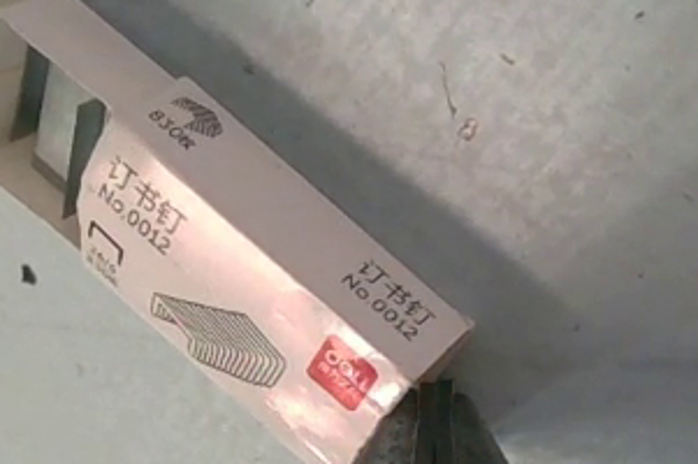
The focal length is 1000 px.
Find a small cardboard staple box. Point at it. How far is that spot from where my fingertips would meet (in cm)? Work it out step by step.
Where the fingertips would meet: pixel (433, 408), depth ≈ 14.9 cm
Small cardboard staple box: pixel (281, 300), depth ≈ 13.1 cm
Ahead = object depth - fingertip depth = 13.1 - 14.9 = -1.8 cm
Right of the fingertips ≈ -2.0 cm
Down from the fingertips ≈ -1.6 cm
Straight-line distance = √(ahead² + right² + down²) = √((-1.8)² + (-2.0)² + (-1.6)²) = 3.1 cm
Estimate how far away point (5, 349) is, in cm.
19.8
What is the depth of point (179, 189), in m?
0.131
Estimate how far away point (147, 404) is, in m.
0.185
